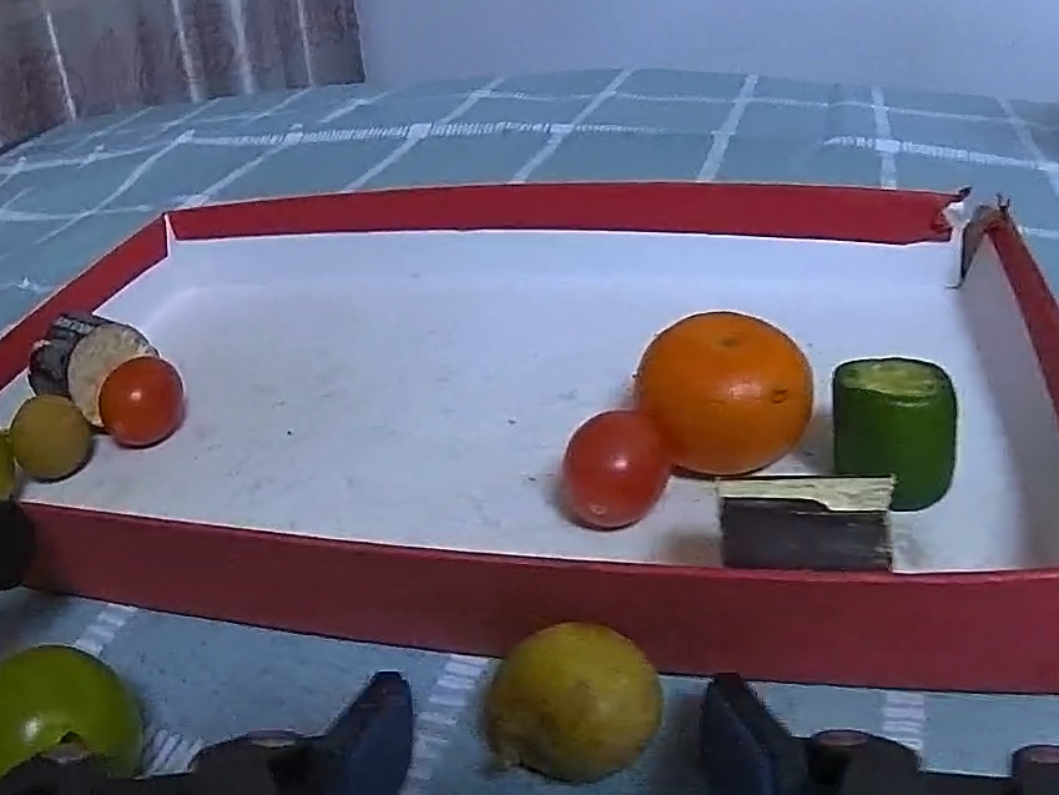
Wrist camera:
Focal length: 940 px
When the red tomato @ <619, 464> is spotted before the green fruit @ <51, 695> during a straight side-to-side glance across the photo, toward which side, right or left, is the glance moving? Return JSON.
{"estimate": "left"}
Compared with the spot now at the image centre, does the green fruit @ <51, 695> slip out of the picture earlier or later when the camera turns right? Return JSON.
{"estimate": "earlier"}
